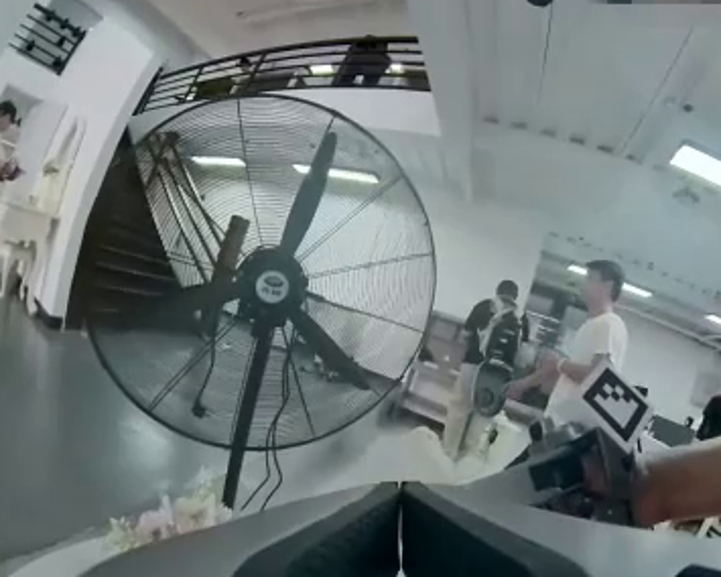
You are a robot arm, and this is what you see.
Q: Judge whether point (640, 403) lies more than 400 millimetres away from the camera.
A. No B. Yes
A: A. No
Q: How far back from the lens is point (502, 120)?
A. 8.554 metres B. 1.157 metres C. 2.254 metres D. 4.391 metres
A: C. 2.254 metres
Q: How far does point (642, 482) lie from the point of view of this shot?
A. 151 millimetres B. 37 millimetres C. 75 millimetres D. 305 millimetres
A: A. 151 millimetres
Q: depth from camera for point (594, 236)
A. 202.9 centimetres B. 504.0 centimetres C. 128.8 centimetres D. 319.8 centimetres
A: D. 319.8 centimetres
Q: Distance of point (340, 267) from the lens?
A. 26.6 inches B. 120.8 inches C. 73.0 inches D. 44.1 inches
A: A. 26.6 inches
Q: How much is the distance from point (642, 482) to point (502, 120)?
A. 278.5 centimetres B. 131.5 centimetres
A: A. 278.5 centimetres
